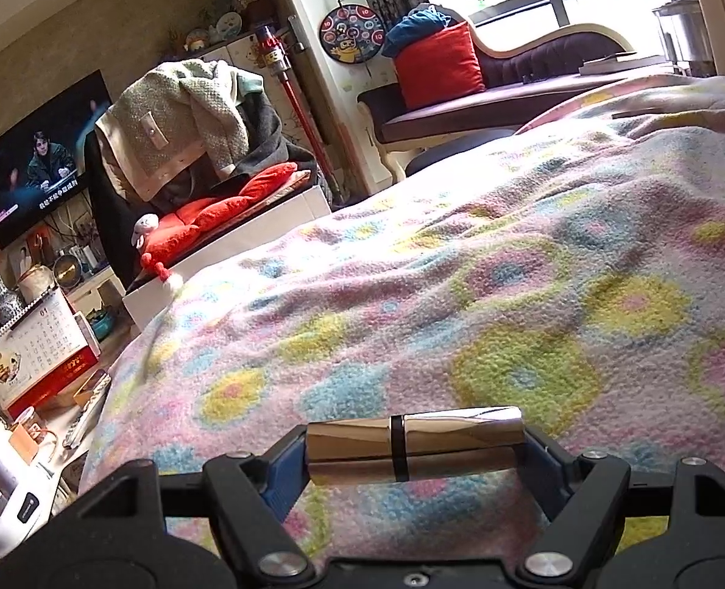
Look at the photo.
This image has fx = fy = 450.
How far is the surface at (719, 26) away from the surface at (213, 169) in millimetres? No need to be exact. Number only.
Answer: 1121
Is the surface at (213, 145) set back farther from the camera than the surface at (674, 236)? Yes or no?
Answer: Yes.
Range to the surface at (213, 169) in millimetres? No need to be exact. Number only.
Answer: 1084
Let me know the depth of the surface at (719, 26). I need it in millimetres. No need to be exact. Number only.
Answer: 453
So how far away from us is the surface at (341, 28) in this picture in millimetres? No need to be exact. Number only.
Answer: 2181
